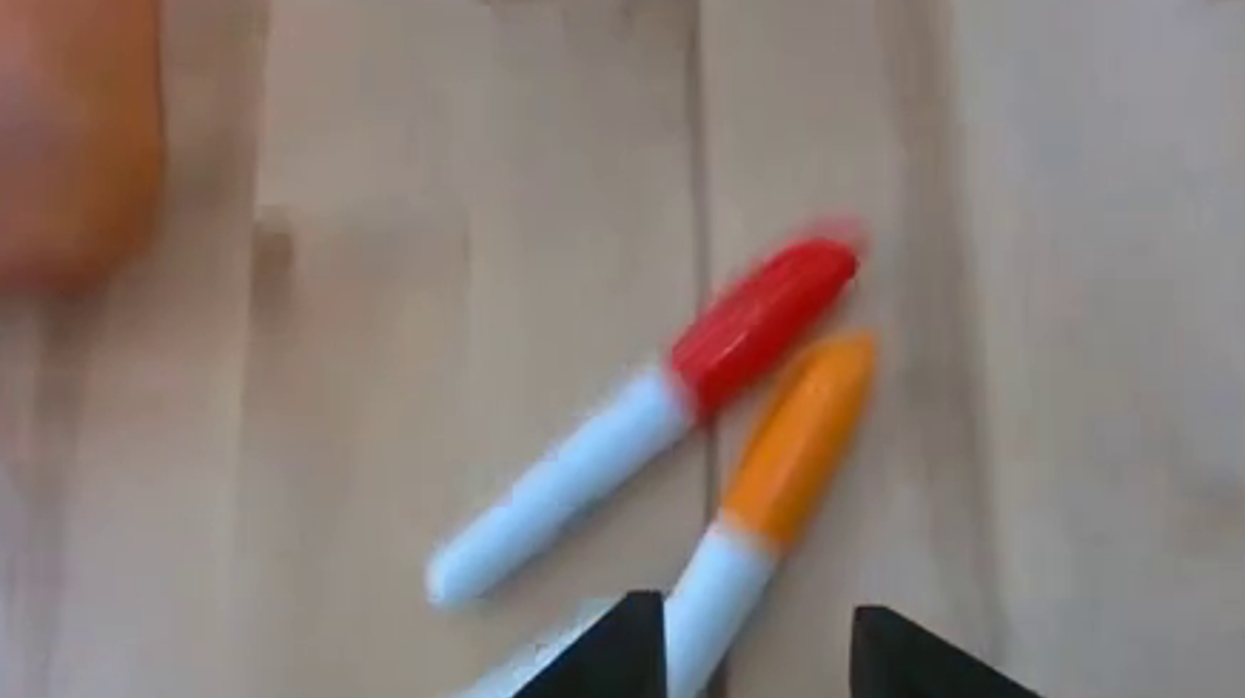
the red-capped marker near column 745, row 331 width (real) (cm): 1.2
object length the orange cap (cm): 3.7
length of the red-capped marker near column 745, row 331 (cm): 9.3
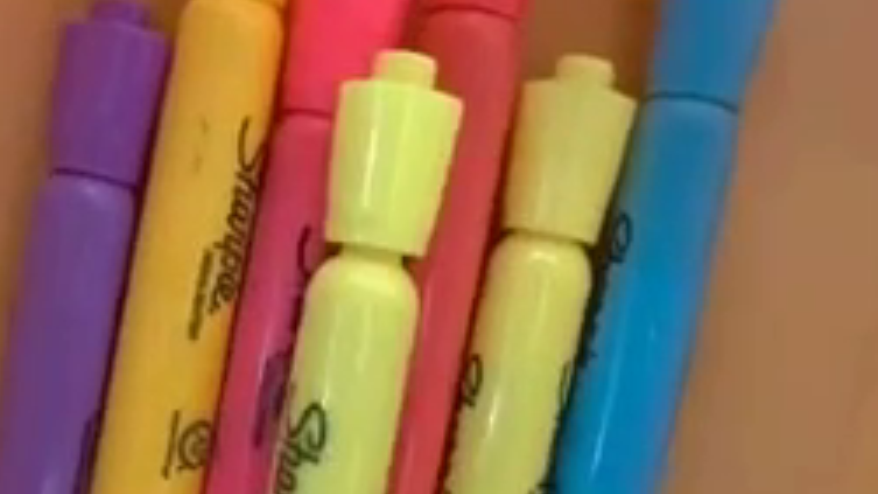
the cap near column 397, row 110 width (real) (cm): 1.8
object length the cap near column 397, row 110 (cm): 2.9
